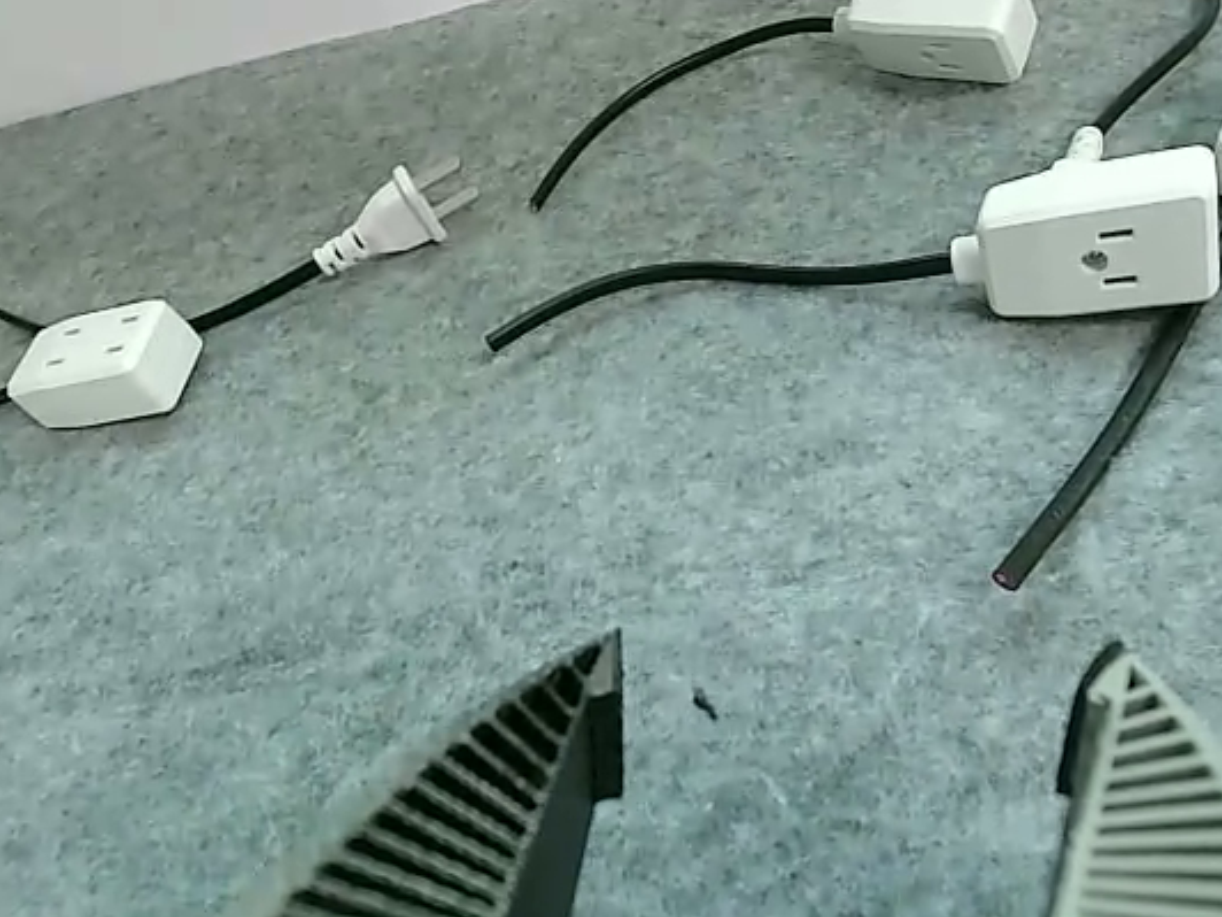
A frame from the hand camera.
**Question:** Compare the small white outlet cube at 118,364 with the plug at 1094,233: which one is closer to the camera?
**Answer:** It's the plug.

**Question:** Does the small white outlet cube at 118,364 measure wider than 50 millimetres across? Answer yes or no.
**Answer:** No.

